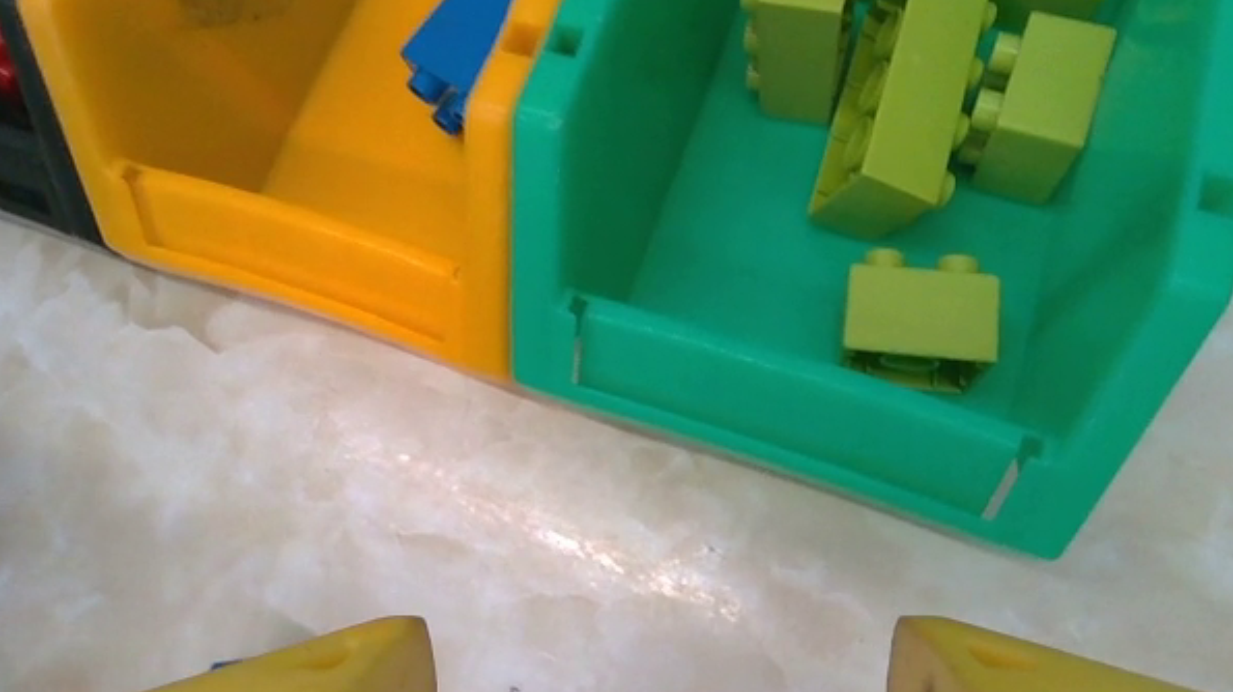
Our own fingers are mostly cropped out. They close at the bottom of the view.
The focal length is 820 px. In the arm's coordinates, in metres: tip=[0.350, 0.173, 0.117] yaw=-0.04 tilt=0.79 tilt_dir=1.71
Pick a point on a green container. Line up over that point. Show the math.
Green container: at (682, 291)
Where the gripper would land: (739, 641)
Gap right in the image: about -0.011 m
Gap up in the image: about 0.087 m
Image right, in the arm's axes = (cos(yaw), sin(yaw)) = (cos(-0.04), sin(-0.04)) = (0.999, -0.040)
Image up, in the arm's axes = (-sin(yaw), cos(yaw)) = (0.040, 0.999)
Move = gap right * image right + gap up * image up = -0.011 * (0.999, -0.040) + 0.087 * (0.040, 0.999) = (-0.008, 0.087) m
Goal = tip + move = (0.350, 0.173) + (-0.008, 0.087) = (0.342, 0.260) m
Distance to move = sqrt((-0.008)^2 + 0.087^2) = 0.087 m
Lined up before moving (within 0.02 m)? 0.087 >= 0.02, so no
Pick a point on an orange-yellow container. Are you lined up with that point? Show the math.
Orange-yellow container: at (222, 1)
Where the gripper would land: (739, 641)
Gap right in the image: about -0.126 m
Gap up in the image: about 0.160 m
Image right, in the arm's axes = (cos(yaw), sin(yaw)) = (cos(-0.04), sin(-0.04)) = (0.999, -0.040)
Image up, in the arm's axes = (-sin(yaw), cos(yaw)) = (0.040, 0.999)
Move = gap right * image right + gap up * image up = -0.126 * (0.999, -0.040) + 0.160 * (0.040, 0.999) = (-0.119, 0.165) m
Goal = tip + move = (0.350, 0.173) + (-0.119, 0.165) = (0.231, 0.338) m
Distance to move = sqrt((-0.119)^2 + 0.165^2) = 0.203 m
Lined up (within 0.02 m)? 0.203 >= 0.02, so no
